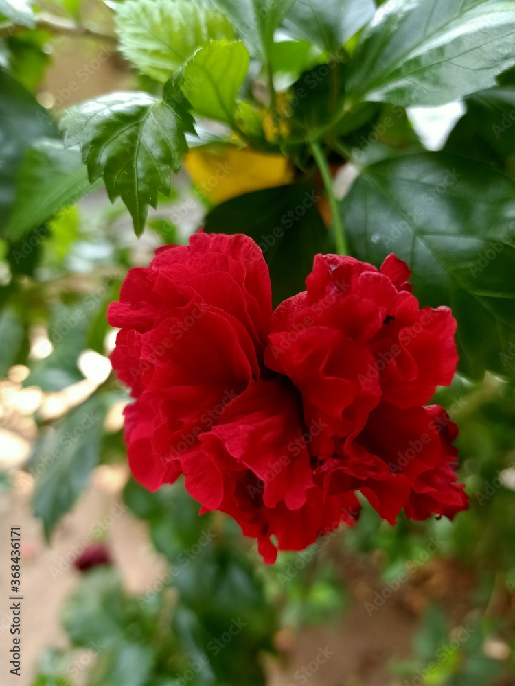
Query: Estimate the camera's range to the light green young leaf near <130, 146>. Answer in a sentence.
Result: Measured from the camera, the light green young leaf near <130, 146> is 219 mm away.
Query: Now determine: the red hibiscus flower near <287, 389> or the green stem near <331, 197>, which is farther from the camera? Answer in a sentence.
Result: Comparing how far the red hibiscus flower near <287, 389> and the green stem near <331, 197> are from the camera, the farther is the green stem.
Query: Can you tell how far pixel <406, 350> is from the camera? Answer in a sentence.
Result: The distance between the lens and pixel <406, 350> is 194 mm.
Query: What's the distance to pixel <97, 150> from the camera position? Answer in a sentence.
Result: The depth of pixel <97, 150> is 217 mm.
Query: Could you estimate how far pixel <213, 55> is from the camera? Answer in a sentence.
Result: The camera sees pixel <213, 55> at a depth of 228 mm.
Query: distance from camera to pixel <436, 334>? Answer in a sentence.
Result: Pixel <436, 334> is at a depth of 197 mm.
